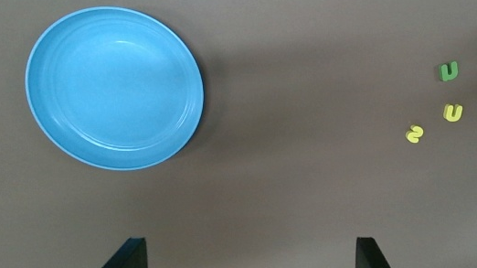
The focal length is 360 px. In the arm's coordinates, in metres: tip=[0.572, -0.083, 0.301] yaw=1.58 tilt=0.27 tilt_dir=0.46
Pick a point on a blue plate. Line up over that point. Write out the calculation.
Blue plate: at (114, 88)
Spot straight below the gripper: (237, 81)
Gap right in the picture ≈ -0.149 m
Gap up in the picture ≈ 0.001 m
Picture right, in the arm's axes = (cos(yaw), sin(yaw)) = (cos(1.58), sin(1.58)) = (-0.009, 1.000)
Picture up, in the arm's axes = (-sin(yaw), cos(yaw)) = (-1.000, -0.009)
Move = gap right × picture right + gap up × picture up = -0.149 × (-0.009, 1.000) + 0.001 × (-1.000, -0.009) = (0.000, -0.149) m
Goal = tip + move = (0.572, -0.083) + (0.000, -0.149) = (0.572, -0.232) m
Distance to move = √(0.000² + (-0.149)²) = 0.149 m
Already lined up (within 0.02 m)? 0.149 ≥ 0.02, so no
